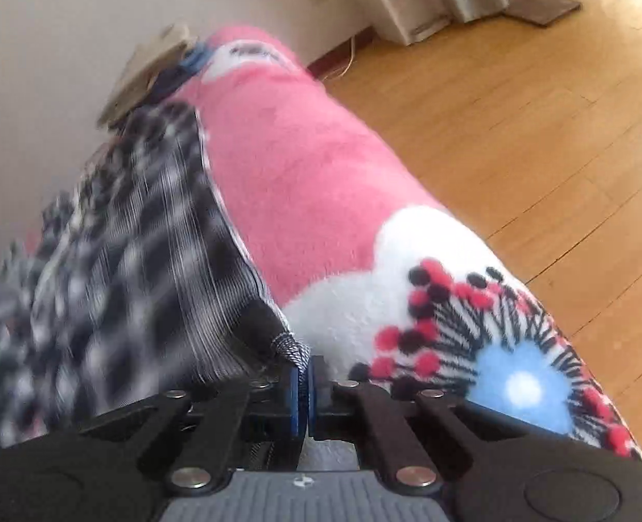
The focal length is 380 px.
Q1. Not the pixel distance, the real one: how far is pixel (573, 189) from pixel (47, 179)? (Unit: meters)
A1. roughly 1.883 m

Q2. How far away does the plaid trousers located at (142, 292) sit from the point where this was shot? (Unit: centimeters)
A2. roughly 25.1 cm

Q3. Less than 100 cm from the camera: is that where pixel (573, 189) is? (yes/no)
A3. yes

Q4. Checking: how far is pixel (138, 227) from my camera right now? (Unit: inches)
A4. roughly 12.3 in

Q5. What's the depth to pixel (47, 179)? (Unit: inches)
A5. roughly 54.9 in

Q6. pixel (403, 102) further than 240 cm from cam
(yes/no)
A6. no

